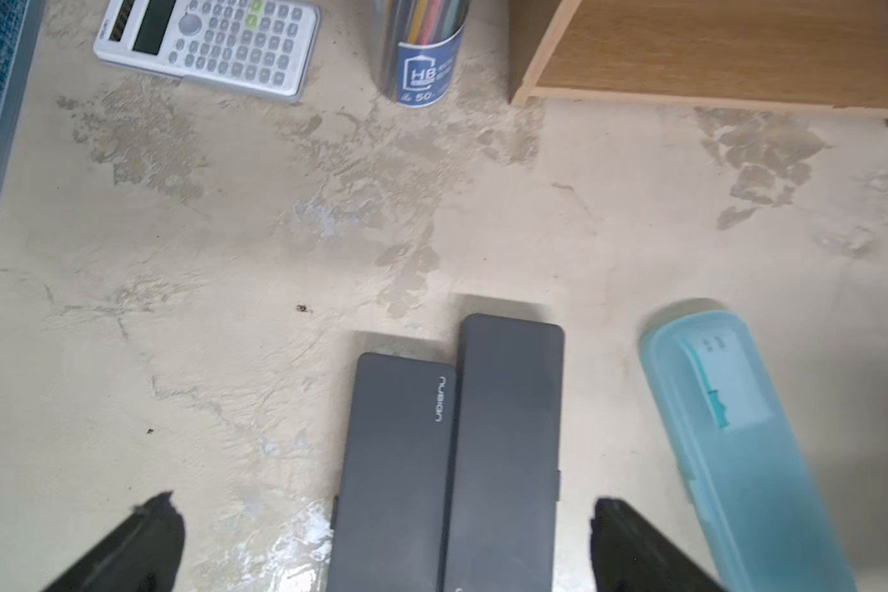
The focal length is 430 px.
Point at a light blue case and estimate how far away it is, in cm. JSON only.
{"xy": [784, 571], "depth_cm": 27.8}
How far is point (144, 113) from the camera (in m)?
0.349
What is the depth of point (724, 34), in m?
0.343
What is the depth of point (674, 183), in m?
0.343
